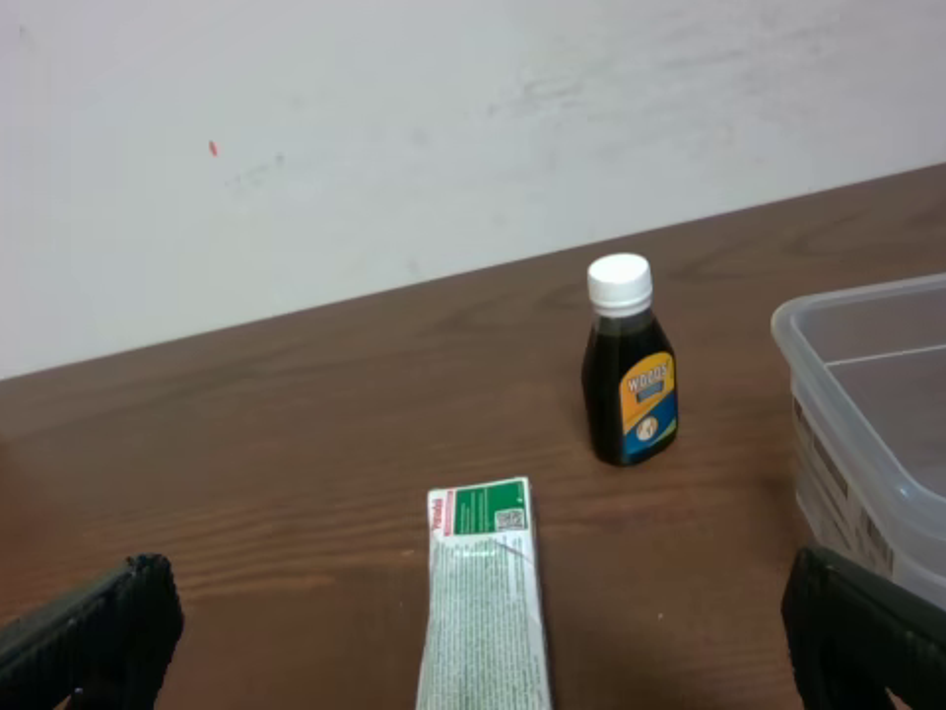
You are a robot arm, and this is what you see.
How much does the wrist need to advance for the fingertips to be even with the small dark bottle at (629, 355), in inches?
About 8.4 in along the axis.
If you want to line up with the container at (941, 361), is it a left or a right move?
I'm going with right.
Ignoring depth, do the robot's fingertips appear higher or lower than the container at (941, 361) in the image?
The robot's fingertips are lower in the image.
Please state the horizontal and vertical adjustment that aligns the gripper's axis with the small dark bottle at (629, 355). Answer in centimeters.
Shift 8.1 cm right and 6.6 cm down.
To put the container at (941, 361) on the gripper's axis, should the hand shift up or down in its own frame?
It's down.
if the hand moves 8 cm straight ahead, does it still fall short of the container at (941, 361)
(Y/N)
Y
